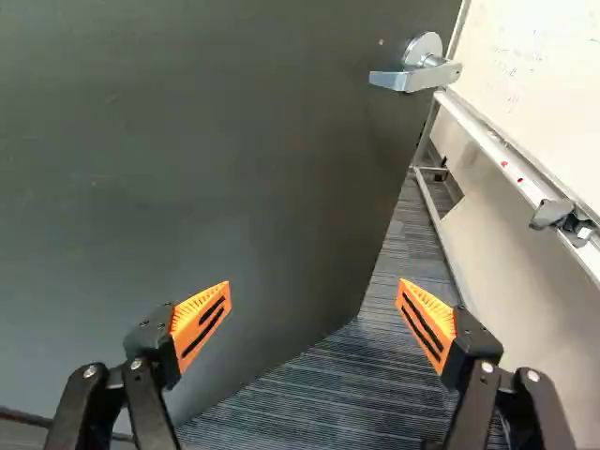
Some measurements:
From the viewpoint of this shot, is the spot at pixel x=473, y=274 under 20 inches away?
Nope.

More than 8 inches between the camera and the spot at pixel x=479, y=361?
Nope.

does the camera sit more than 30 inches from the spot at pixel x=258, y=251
Nope.

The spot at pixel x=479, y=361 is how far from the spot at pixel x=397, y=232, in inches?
58.8

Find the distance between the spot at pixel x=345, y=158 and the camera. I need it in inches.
17.0

